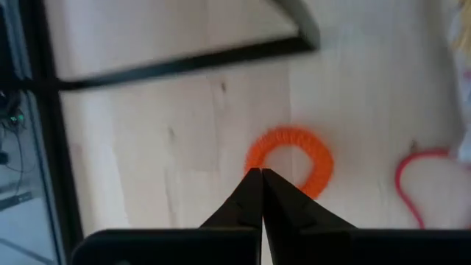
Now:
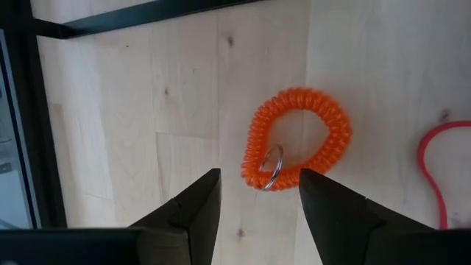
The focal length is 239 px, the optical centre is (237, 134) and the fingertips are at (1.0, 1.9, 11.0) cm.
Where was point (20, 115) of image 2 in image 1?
[45, 153]
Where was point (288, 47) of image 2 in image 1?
[272, 91]
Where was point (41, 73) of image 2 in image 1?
[62, 120]
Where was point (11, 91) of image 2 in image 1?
[38, 136]
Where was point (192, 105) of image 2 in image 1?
[194, 143]
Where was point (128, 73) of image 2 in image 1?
[137, 119]
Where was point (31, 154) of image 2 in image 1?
[54, 188]
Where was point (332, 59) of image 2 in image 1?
[311, 100]
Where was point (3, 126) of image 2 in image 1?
[26, 159]
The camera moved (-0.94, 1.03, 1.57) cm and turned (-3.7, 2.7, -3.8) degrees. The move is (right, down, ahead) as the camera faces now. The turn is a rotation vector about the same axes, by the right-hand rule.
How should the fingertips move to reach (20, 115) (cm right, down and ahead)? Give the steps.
Match in image 1: (45, 153)
Lens distortion: small
Without the rotation = (45, 153) rotated by (3.7, -2.7, 3.8) degrees = (26, 124)
Parallax in y = 124 - 115 = 9 px, too small to triangulate
Estimated depth ≈ 18.3 cm
Right of the camera ≈ -16.9 cm
Down from the camera ≈ -1.5 cm
Offset = (right, down, depth) - fingertips = (-16.9, -1.5, 18.3) - (1.0, 1.9, 11.0) = (-17.9, -3.4, 7.3) cm
Between the fingers? no
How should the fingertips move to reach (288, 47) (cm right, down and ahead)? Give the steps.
Match in image 1: (272, 91)
Lens distortion: small
Without the rotation = (272, 91) rotated by (3.7, -2.7, 3.8) degrees = (264, 77)
Parallax in y = 77 - 47 = 30 px
Pixels from centre = 77 - 134 = -57 px
Depth = (focal length * move down - pixels from centre * move ahead) / parallax = (239 * 1.03 - (-57) * 1.57) / 30 = (246.17 - (-89.49)) / 30 = 335.66 / 30 = 11.2 cm
Right of the camera = (x - centre x) * depth / focal length = (288 - 237) * 11.2 / 239 = 2.4 cm
Down from the camera = (y - centre y) * depth / focal length = (47 - 134) * 11.2 / 239 = -4.1 cm
Offset = (right, down, depth) - fingertips = (2.4, -4.1, 11.2) - (1.0, 1.9, 11.0) = (1.4, -6.0, 0.2) cm
Between the fingers? no
